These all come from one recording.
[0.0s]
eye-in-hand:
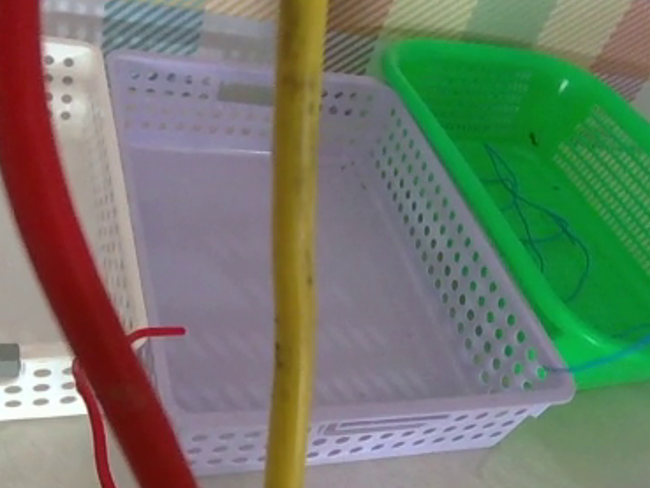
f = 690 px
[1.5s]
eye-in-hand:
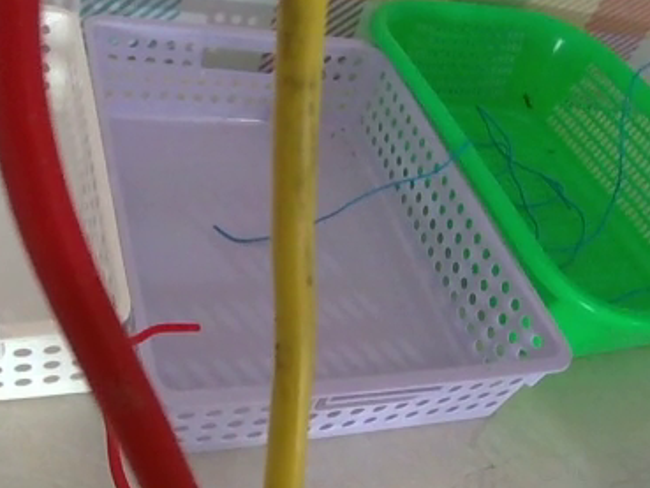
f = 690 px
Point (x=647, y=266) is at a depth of 64 cm.
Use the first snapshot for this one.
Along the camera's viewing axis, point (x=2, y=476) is 35 cm out.
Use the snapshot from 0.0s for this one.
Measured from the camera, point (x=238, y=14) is 65 cm away.
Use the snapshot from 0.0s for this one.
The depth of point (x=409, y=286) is 57 cm.
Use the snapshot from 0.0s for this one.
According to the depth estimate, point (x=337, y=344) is 50 cm from the camera.
